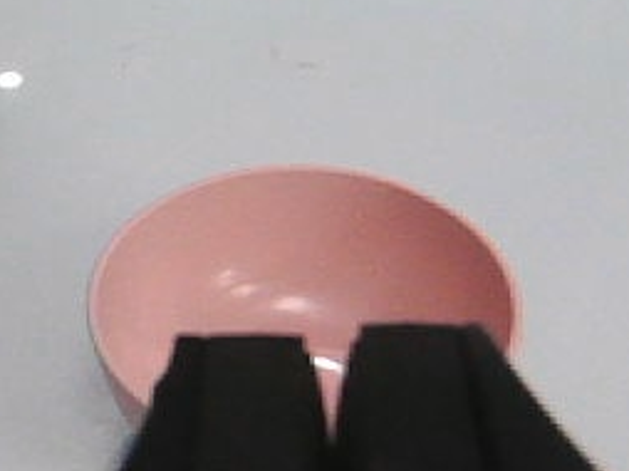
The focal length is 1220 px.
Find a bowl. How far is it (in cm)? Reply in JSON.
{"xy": [313, 254], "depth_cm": 44.2}
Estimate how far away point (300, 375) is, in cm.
10.5
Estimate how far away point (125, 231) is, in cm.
40.0
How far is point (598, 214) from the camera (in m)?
0.519
